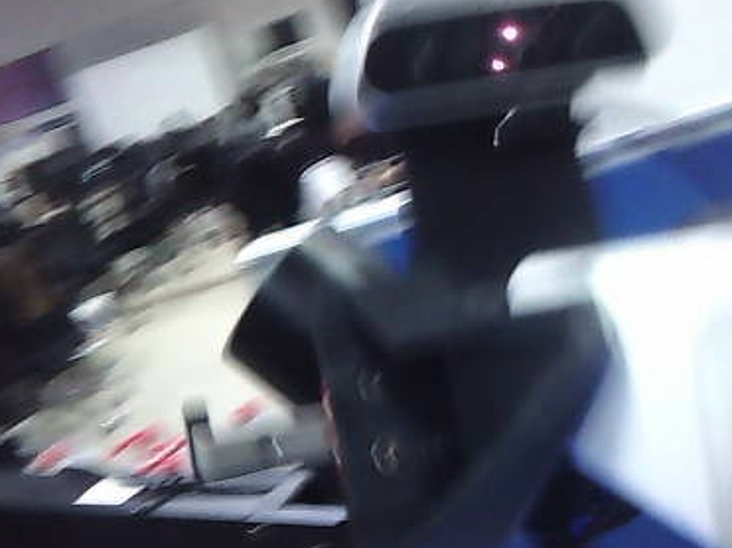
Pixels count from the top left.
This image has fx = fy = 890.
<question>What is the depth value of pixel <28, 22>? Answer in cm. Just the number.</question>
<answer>461.3</answer>
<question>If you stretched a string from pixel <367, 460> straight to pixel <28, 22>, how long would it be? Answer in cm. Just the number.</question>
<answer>494.3</answer>
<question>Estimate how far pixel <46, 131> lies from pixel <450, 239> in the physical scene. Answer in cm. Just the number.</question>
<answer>467.2</answer>
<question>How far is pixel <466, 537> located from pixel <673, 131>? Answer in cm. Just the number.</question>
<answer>50.9</answer>
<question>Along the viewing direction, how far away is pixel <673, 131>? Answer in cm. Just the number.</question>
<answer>61.5</answer>
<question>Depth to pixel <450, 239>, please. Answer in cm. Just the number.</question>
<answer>22.6</answer>
